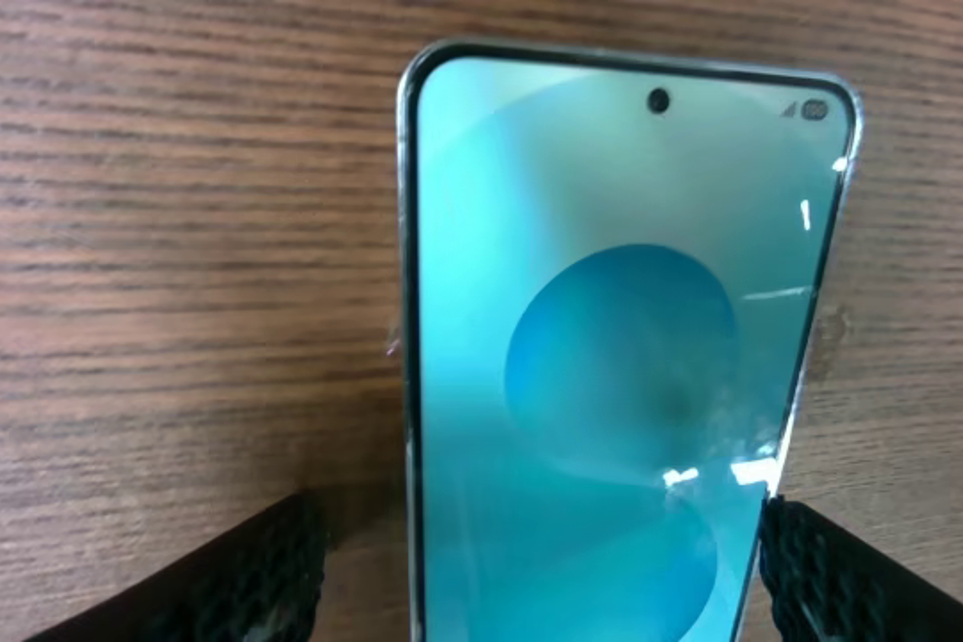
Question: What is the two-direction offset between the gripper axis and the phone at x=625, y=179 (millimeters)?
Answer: 11mm right, 54mm up

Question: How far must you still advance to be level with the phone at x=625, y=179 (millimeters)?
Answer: roughly 14mm

